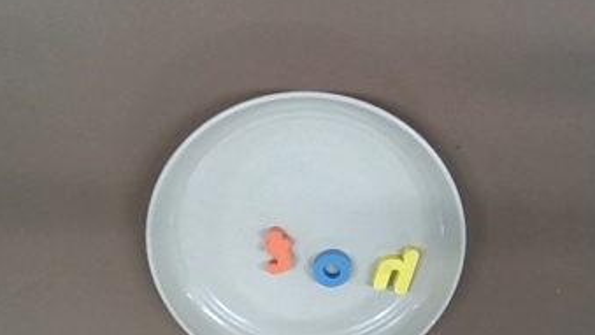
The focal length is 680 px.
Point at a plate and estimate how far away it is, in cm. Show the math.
Location: (320, 183)
Edges: (146, 235), (464, 235)
Size in pixels = 464 - 146 = 318 px
Actual size: about 19.6 cm
Distance = focal length * actual size / size in pixels = 680 * 19.6 / 318 = 41.9 cm
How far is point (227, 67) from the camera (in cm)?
40.5
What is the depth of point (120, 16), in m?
0.394
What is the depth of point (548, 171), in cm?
43.2
